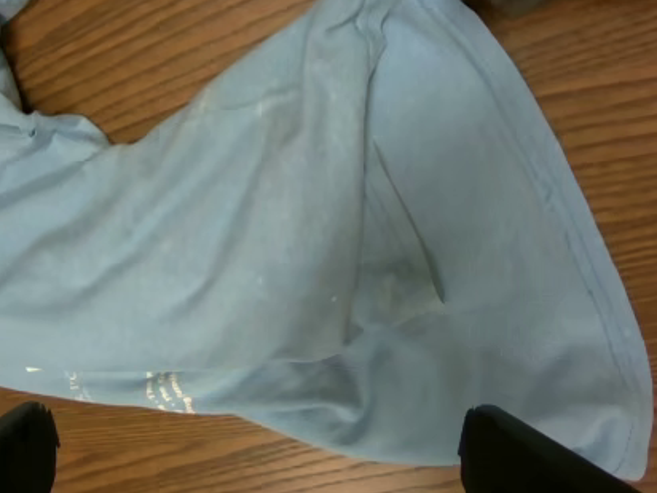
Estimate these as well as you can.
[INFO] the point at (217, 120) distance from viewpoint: 281 millimeters
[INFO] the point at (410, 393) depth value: 304 millimeters
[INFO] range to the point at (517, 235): 281 millimeters
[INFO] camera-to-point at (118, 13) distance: 274 millimeters
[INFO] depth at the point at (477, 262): 286 millimeters
